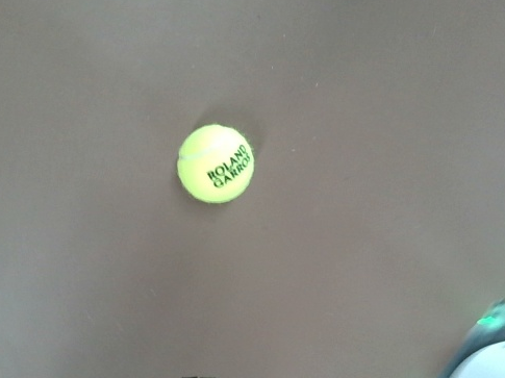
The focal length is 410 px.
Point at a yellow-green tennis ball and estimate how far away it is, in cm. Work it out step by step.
Location: (215, 166)
Endpoints: (215, 125), (215, 202)
Apparent size = 202 − 125 = 77 px
True size ≈ 6.5 cm
Depth = focal length × true size / apparent size = 410 × 6.5 / 77 = 34.6 cm
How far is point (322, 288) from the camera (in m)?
0.470
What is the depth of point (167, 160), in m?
0.389
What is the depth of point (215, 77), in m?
0.372
